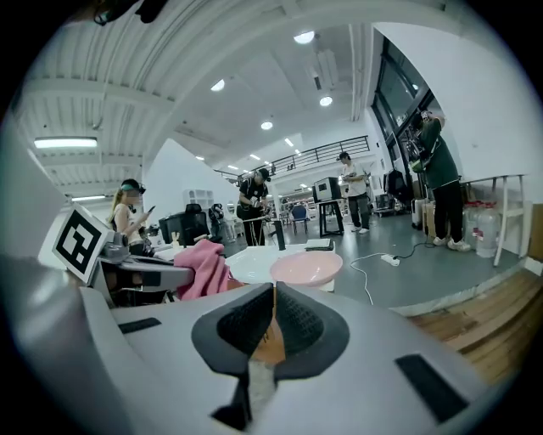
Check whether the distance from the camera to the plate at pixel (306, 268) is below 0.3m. no
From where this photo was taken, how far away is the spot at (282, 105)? about 4.03m
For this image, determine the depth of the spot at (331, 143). about 4.98m
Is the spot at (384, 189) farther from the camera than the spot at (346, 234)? yes
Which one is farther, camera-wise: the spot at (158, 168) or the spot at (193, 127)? the spot at (193, 127)
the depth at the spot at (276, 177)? about 5.96m
